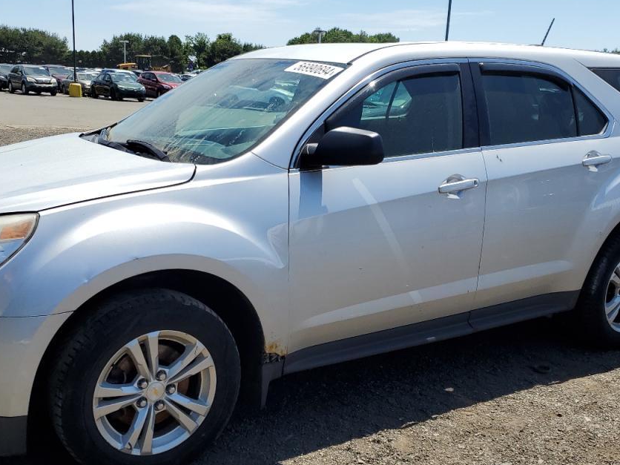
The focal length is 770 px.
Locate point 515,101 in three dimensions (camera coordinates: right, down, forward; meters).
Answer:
(1.11, -0.70, 4.22)

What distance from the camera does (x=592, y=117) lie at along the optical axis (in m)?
4.51

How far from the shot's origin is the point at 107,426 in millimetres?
2960

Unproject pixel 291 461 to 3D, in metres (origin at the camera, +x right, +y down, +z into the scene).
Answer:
(-0.08, 1.00, 3.32)

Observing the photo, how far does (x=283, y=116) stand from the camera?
11.6 feet

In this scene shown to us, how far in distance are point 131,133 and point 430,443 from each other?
7.00ft

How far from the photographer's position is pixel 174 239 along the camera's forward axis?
2991 mm

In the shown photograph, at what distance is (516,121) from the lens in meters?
4.19

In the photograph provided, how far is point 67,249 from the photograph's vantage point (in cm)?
280

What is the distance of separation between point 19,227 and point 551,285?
2893mm

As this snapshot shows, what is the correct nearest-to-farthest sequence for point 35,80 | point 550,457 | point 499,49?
point 550,457
point 499,49
point 35,80

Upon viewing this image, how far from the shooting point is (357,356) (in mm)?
3626

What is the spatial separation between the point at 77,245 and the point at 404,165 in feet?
5.33

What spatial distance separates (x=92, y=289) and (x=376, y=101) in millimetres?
1667

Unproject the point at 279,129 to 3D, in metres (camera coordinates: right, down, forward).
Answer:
(-0.13, -0.46, 3.44)

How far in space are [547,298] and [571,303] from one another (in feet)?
0.73

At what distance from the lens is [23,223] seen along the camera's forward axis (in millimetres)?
2804

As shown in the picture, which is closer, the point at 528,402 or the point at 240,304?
the point at 240,304

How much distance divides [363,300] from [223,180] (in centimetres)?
89

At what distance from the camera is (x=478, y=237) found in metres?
3.90

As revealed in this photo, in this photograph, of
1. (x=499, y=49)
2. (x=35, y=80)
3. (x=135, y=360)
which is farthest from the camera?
(x=35, y=80)

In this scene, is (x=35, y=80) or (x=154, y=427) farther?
(x=35, y=80)
